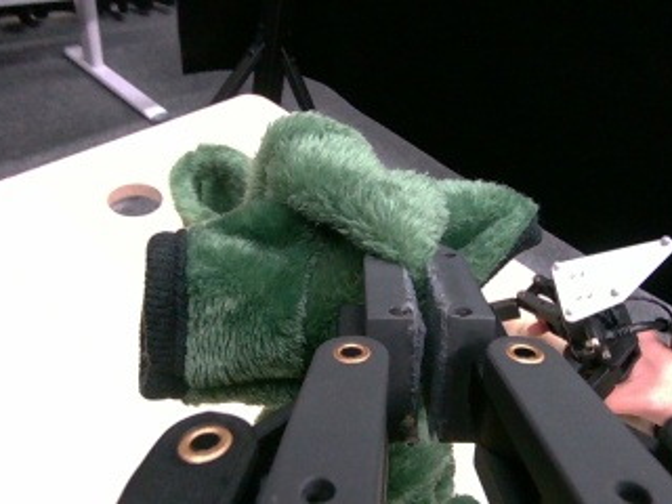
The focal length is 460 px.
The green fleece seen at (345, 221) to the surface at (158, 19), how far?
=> Around 248.4 cm
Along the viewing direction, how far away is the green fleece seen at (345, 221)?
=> Around 9.7 cm
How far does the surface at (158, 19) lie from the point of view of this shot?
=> Around 217.9 cm
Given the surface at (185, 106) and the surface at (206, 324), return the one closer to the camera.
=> The surface at (206, 324)
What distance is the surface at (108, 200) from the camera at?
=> Around 44.4 cm
